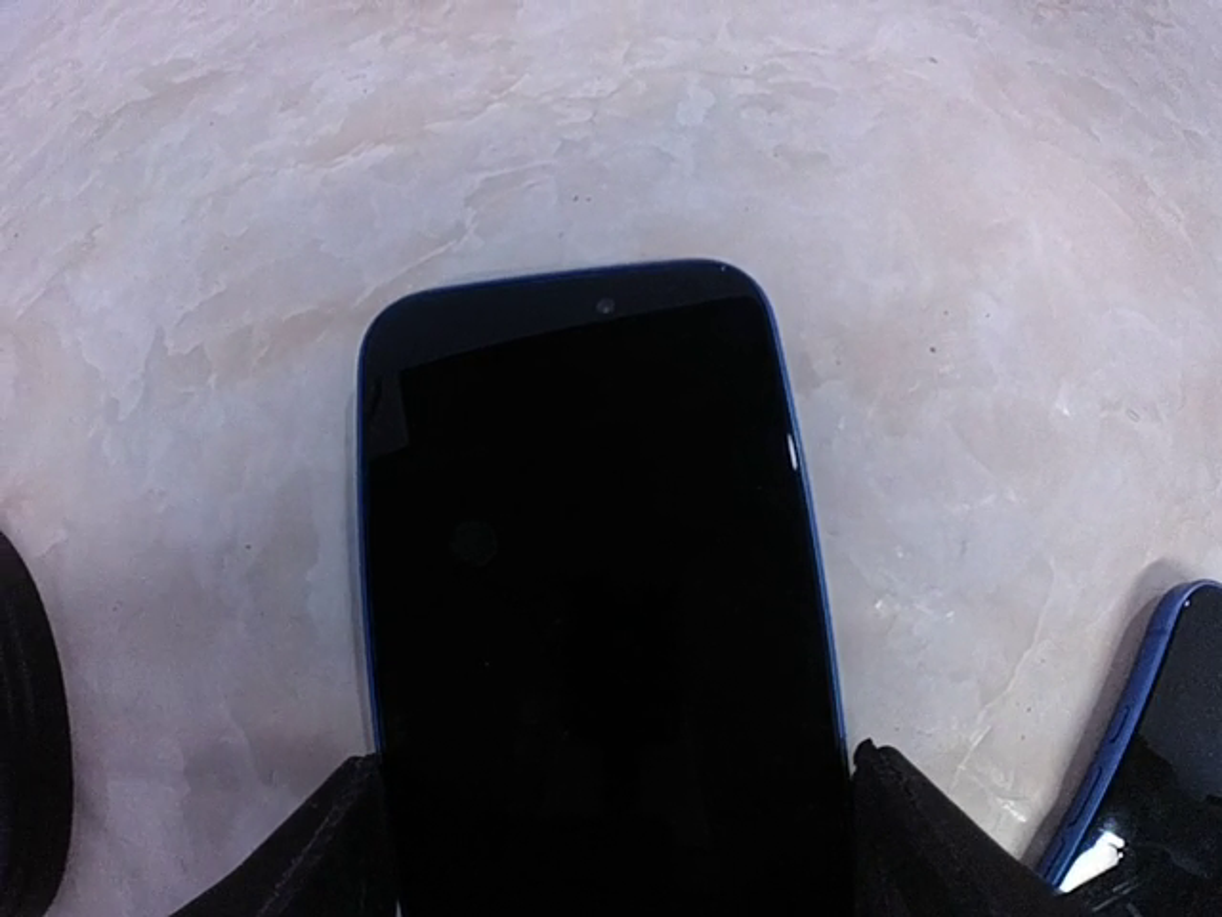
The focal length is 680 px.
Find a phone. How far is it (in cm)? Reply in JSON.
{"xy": [608, 726], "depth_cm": 9.3}
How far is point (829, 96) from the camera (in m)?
0.139
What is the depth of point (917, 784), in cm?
7.8
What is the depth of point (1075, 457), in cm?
11.1
